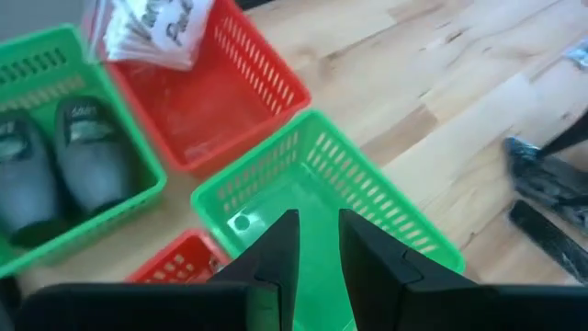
Report the depth value at the spot at (154, 115). In inches, please. A rough figure will do. Leave out the unit. 10
Report the depth value at the spot at (432, 286). In inches, please. A rough figure will do. Leave out the unit. 2
Report the depth value at the spot at (363, 256). In inches, please. A rough figure will do. Leave out the unit. 3
Report the depth value at the spot at (326, 215). In inches, please. A rough figure will do. Leave out the unit. 10
Report the depth value at the spot at (233, 132). In inches, please. A rough figure will do. Leave out the unit. 11
Report the depth value at the spot at (163, 235). In inches, please. A rough figure will do. Leave out the unit. 9
Estimate the distance from the camera to the spot at (163, 195). In inches, please. A rough figure will do. Leave out the unit. 9
How much is the distance from the spot at (432, 286) to the spot at (326, 215) in inches? A rough figure will do. Leave out the unit. 8
